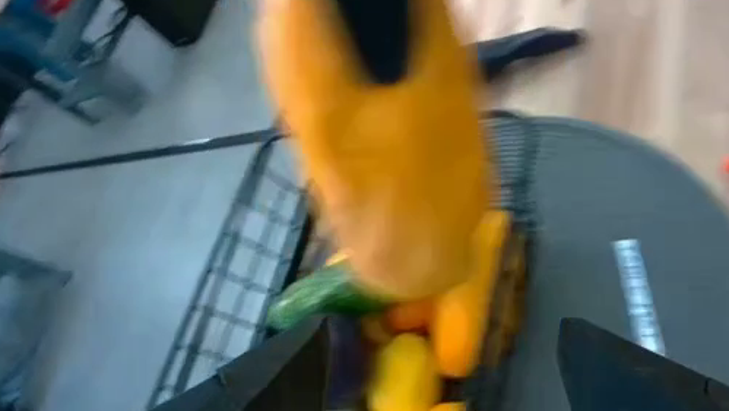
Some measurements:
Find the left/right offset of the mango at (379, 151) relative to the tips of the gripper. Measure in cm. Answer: Left 2.0 centimeters.
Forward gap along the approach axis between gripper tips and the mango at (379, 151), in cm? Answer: About 5.7 centimeters.
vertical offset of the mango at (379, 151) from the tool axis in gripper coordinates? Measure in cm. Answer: Up 3.5 centimeters.
